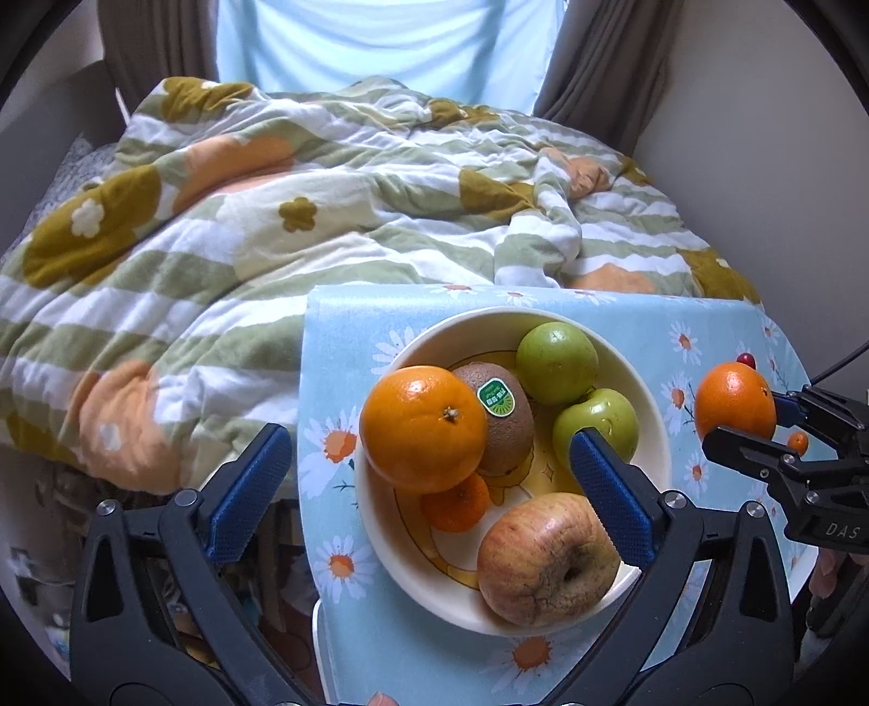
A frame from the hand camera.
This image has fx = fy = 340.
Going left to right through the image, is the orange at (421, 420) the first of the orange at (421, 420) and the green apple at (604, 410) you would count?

yes

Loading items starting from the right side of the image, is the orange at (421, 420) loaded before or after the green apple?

after

